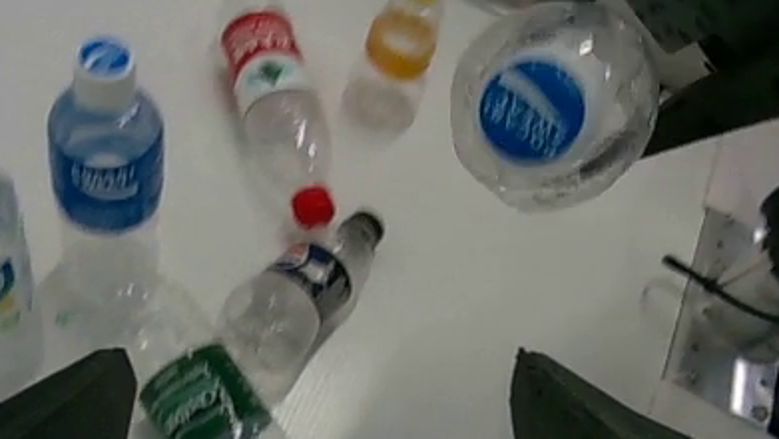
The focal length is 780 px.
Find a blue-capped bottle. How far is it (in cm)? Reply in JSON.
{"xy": [104, 122], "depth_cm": 40.3}
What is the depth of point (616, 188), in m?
0.71
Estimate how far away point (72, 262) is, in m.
0.51
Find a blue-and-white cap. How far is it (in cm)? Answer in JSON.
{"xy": [104, 82], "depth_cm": 38.2}
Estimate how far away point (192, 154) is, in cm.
62.4
